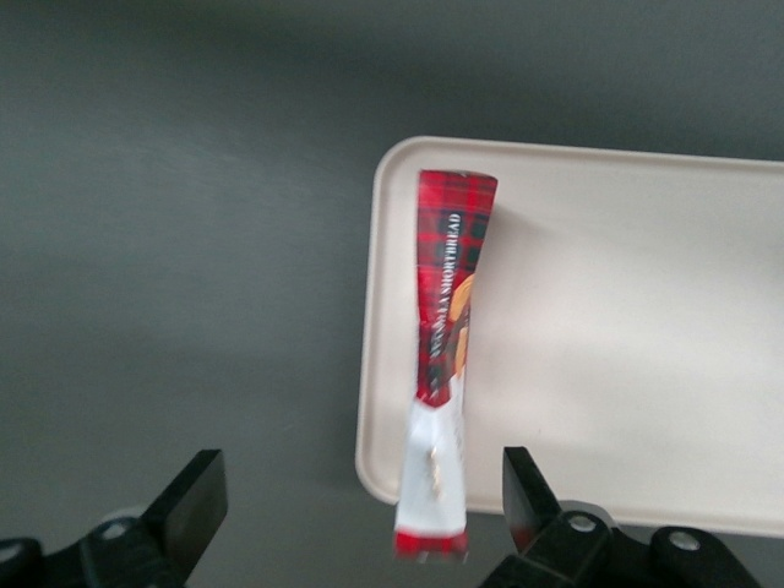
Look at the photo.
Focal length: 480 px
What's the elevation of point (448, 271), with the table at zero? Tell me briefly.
Point (448, 271) is 4.2 inches above the table.

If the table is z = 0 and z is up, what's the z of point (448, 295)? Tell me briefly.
Relative to the table, the height of point (448, 295) is 4.2 inches.

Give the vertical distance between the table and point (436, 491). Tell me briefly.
Relative to the table, the height of point (436, 491) is 4.2 inches.

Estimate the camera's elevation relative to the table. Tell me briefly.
The camera is 13.6 inches above the table.

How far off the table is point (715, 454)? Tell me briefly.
Point (715, 454) is 0.0 inches above the table.

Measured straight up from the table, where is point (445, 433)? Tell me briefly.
Relative to the table, the height of point (445, 433) is 4.1 inches.

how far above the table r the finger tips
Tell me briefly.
The fingertips are 7.5 inches off the table.

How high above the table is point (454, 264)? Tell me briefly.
Measured up from the table, point (454, 264) is at 4.2 inches.

